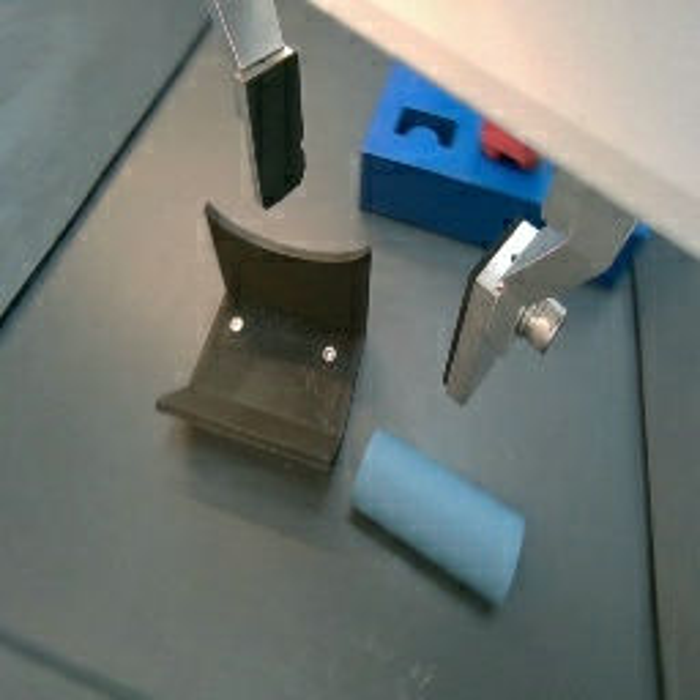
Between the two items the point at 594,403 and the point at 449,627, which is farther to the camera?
the point at 594,403

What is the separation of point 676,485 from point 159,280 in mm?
399

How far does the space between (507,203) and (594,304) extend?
0.324 feet

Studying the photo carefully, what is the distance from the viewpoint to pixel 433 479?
264 mm

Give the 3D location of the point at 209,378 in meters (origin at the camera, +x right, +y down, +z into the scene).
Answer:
(-0.099, 0.016, 0.319)

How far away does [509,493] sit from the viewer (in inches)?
11.34

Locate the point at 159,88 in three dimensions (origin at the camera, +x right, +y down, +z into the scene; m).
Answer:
(-0.205, -0.220, 0.476)

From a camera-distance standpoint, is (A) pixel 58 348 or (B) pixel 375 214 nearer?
(A) pixel 58 348

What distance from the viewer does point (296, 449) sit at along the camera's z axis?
0.862ft

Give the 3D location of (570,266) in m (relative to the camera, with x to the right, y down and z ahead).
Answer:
(0.050, -0.014, 0.094)

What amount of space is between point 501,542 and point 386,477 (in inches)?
2.82

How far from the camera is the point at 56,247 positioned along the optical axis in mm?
383

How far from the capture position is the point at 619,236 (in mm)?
85

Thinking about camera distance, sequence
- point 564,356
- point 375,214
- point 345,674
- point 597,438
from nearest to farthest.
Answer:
point 345,674
point 597,438
point 564,356
point 375,214

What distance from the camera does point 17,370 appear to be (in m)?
0.330

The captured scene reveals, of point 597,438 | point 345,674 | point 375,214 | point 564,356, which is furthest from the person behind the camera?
point 375,214

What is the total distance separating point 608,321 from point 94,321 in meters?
0.422

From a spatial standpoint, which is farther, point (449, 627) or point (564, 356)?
point (564, 356)

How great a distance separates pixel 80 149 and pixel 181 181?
0.314 feet

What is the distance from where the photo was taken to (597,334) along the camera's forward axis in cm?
34.1

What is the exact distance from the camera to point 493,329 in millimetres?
114

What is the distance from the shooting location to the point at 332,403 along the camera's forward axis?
0.309 meters

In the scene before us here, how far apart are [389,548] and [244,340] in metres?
0.158
